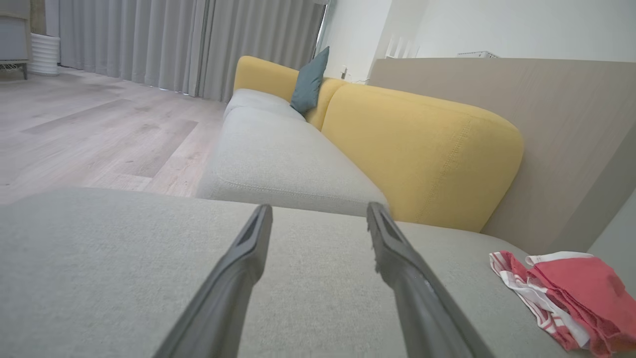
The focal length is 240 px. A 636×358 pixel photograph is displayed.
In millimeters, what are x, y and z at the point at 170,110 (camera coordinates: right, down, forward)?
(-1408, -761, 2284)

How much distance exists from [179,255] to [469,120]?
73.9 centimetres

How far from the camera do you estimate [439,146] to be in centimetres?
68.8

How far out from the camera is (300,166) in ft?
2.422

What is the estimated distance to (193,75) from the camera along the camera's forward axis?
310.9 centimetres

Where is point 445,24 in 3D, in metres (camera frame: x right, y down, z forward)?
(0.817, -1.059, 1.506)

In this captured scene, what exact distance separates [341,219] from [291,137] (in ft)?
2.055

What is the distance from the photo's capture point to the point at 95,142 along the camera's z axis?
1.276m

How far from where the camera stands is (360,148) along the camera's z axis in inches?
43.21

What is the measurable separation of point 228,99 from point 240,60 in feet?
3.021

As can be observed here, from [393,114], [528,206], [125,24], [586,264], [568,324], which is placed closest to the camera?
[568,324]

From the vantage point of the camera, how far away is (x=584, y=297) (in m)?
0.347

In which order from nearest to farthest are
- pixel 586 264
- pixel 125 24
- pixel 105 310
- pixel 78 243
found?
pixel 105 310 → pixel 78 243 → pixel 586 264 → pixel 125 24

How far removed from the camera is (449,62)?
1107mm

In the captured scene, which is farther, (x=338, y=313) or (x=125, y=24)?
(x=125, y=24)

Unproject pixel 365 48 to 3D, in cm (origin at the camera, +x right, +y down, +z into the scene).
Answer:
(38.0, -112.9, 191.9)

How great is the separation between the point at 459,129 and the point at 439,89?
60.3cm

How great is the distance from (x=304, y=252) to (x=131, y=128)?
1816 millimetres

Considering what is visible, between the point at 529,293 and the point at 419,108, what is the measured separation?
0.627 metres

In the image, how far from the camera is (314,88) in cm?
177.3

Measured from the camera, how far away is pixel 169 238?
12.08 inches

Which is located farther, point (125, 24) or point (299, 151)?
point (125, 24)
